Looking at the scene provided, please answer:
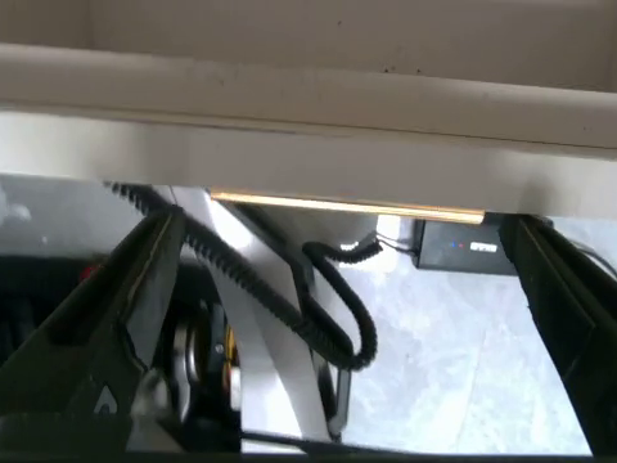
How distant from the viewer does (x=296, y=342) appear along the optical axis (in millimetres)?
507

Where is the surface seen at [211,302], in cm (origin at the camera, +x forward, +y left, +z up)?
(50.2, 11.5, -8.5)

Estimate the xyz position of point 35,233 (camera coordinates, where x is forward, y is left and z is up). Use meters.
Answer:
(0.465, 0.302, -0.002)

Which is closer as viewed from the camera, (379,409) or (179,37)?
(179,37)

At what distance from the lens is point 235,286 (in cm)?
46.9

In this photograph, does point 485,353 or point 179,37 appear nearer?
point 179,37

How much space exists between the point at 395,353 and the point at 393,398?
11.1cm

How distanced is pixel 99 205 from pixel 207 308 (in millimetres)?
167

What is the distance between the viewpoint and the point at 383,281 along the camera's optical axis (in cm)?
75.2

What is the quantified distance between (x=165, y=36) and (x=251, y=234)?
0.233 metres

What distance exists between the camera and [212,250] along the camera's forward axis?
443 mm

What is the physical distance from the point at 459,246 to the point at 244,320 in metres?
0.401

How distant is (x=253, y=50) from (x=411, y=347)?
0.678 meters

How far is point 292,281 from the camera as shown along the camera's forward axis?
19.00 inches

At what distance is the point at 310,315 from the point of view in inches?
19.91

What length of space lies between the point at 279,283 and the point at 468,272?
39.3cm

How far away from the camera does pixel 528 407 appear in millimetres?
849

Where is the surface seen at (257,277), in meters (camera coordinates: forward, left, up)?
(0.464, 0.056, -0.050)

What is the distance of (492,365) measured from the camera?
81.5cm

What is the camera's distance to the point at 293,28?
0.263 metres
